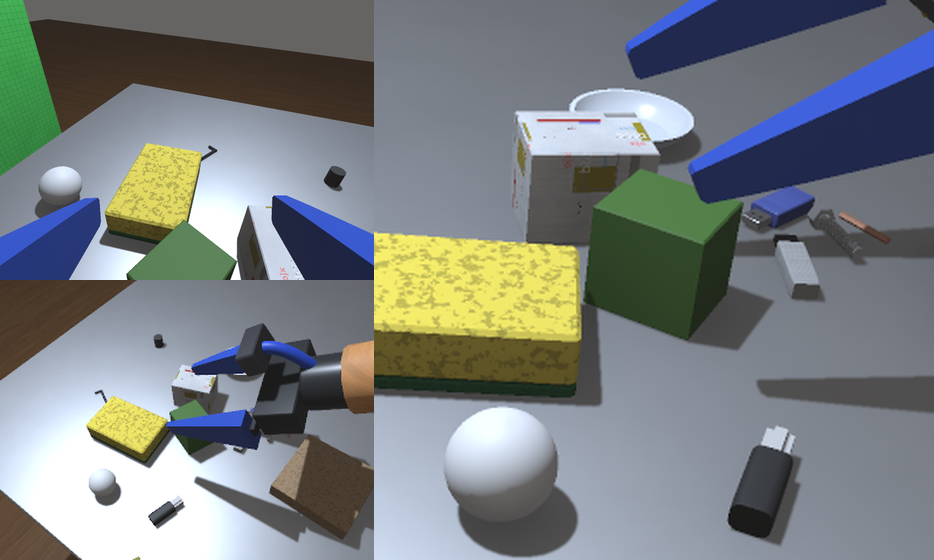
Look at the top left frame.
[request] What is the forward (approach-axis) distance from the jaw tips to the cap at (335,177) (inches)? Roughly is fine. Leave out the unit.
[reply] 6
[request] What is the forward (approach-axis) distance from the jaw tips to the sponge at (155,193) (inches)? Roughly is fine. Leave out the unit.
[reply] 3
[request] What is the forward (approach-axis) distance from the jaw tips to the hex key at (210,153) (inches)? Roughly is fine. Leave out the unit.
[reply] 8
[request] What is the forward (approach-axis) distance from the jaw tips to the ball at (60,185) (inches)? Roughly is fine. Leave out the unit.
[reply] 3
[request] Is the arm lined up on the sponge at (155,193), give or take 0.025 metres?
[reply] No
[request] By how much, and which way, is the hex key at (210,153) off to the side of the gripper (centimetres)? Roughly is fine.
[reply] right: 3
